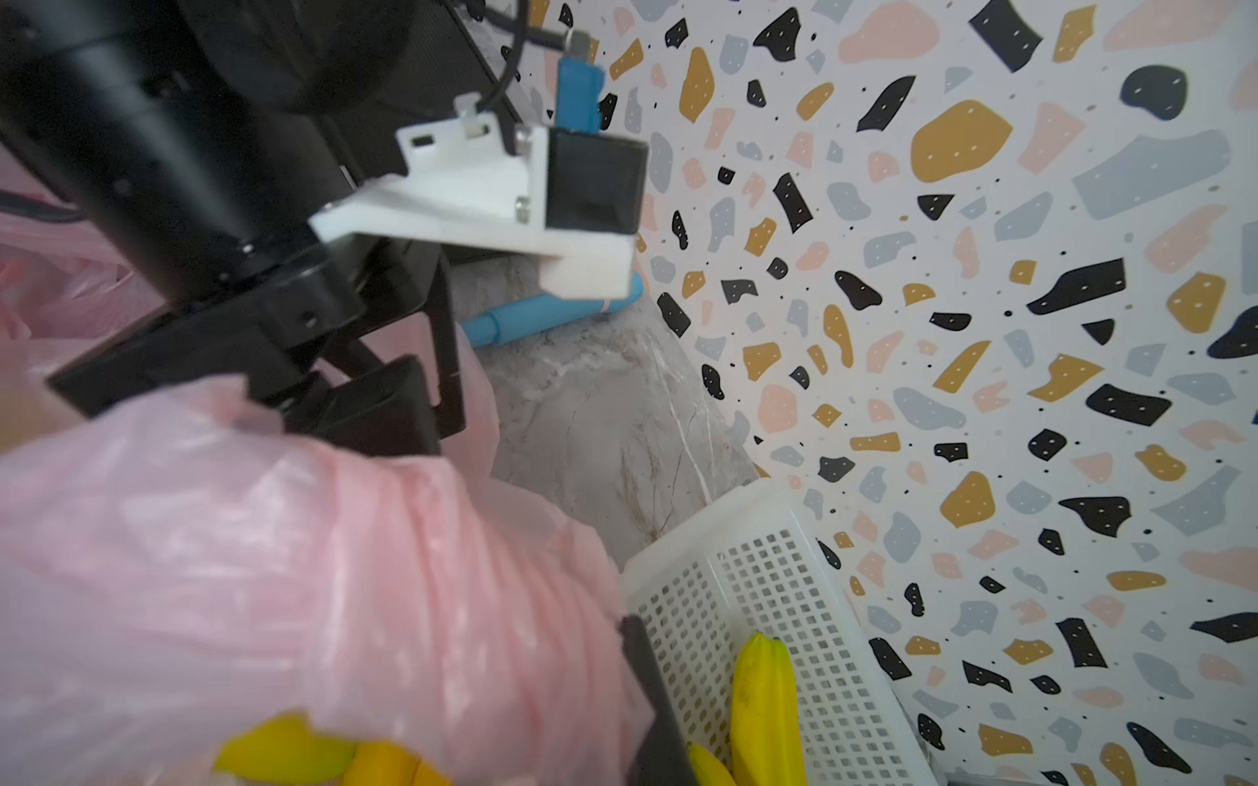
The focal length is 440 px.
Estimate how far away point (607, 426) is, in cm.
44.7
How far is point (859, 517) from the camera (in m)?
0.525
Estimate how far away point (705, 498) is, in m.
0.491
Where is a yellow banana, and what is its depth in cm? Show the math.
Location: (766, 743)
Edges: (731, 713), (797, 708)
Span in the image = √((797 − 731)² + (713 − 708)²) = 66 px
Real span ≈ 5.8 cm
Distance = focal length × real span ÷ span in the image = 440 × 5.8 ÷ 66 = 38.7 cm
